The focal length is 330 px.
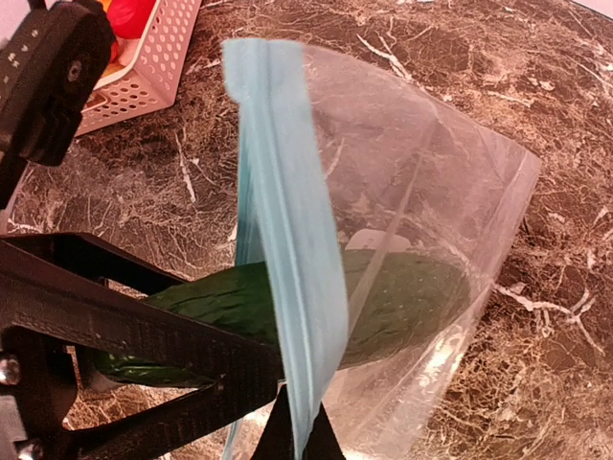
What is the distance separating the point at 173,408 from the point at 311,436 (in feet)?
0.111

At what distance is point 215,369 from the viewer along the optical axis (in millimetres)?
71

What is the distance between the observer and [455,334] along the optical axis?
0.685 ft

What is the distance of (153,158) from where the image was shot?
31.6cm

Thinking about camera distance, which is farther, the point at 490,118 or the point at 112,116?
the point at 112,116

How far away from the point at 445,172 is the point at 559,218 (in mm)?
105

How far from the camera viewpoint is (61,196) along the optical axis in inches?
13.84

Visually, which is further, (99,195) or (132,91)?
(99,195)

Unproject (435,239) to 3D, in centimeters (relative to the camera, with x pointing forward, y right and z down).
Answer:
(22.7, 10.1, 0.6)

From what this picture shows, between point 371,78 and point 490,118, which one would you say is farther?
point 371,78

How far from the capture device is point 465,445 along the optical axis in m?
0.185

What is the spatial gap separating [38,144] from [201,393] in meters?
0.085

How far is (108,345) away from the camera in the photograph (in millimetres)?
58

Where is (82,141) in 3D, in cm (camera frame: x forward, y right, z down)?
(36.4, -28.8, -12.0)

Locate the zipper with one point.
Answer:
(286, 260)

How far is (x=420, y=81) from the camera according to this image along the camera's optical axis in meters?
0.260

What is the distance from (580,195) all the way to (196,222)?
0.336m

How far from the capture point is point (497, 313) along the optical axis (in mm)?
204
